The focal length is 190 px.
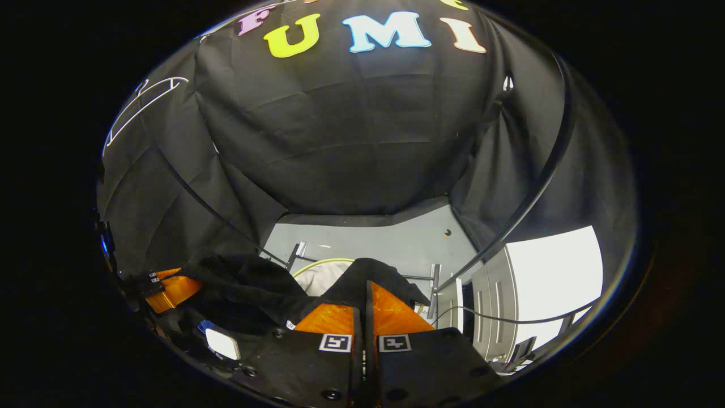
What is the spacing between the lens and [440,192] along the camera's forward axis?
42.51 inches

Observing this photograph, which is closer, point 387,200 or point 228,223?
point 228,223

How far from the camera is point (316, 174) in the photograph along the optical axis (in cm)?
87.8

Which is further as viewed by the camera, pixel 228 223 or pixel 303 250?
pixel 303 250

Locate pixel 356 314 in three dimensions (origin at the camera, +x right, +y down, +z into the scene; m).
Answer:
(-0.005, 0.072, 0.091)

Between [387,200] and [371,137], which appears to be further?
[387,200]

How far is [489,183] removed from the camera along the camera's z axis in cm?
81.0

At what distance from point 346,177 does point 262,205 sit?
1.936 ft

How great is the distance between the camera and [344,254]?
1.022 metres

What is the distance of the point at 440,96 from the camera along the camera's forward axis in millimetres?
568

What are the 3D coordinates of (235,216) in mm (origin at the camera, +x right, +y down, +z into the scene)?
(-762, 52, 880)

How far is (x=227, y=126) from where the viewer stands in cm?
60.8

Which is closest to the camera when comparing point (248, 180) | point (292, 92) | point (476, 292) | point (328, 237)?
point (476, 292)

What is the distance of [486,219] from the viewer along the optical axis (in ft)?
2.888

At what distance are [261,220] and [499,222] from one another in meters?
1.480

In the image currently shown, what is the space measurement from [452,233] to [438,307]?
514 millimetres

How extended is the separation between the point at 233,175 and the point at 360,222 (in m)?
0.832

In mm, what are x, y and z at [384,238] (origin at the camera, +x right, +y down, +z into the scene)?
(116, 203, 1052)

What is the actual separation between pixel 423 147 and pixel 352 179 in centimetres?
39.3

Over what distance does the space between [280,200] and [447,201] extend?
1.076m

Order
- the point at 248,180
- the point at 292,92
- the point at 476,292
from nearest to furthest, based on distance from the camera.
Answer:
the point at 476,292 < the point at 292,92 < the point at 248,180

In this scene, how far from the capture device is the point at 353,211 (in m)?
1.094

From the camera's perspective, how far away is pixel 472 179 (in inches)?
35.28
